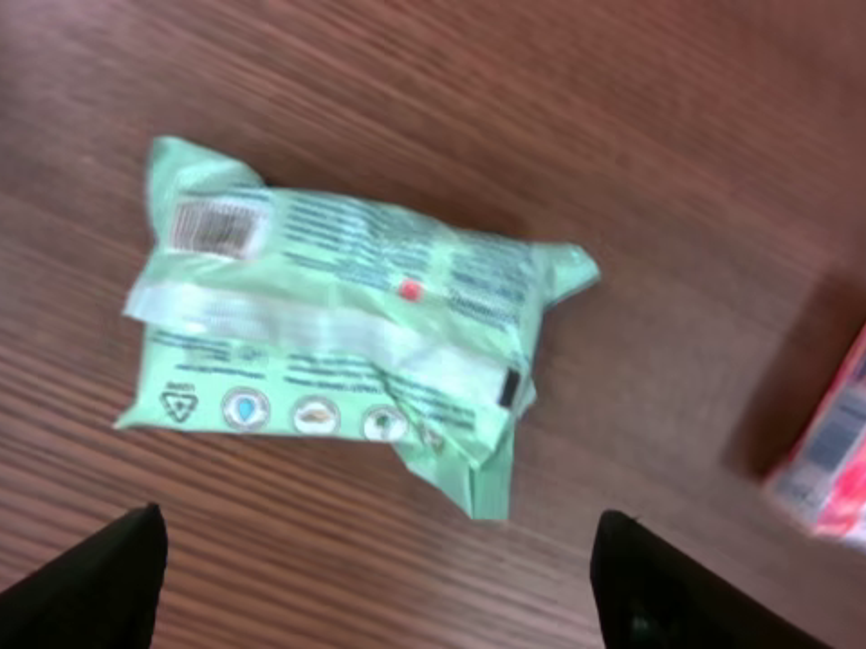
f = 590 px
Q: What left-right and up-down translation of the end effector aligns it with the pale green packet seen at (341, 314), leaving depth alone?
A: It needs 1.0 centimeters to the left and 1.0 centimeters up.
Q: Lateral offset direction of the black barcode seen at (843, 426) relative to the TCP: left or right?
A: Looks like right.
Q: Does the TCP fall short of the pale green packet seen at (341, 314) after 4 centimeters along its heading? Reply YES or NO.
A: YES
Q: How far ahead along the tool axis is the black barcode seen at (843, 426) from the TCP?
A: Something like 8.0 centimeters.
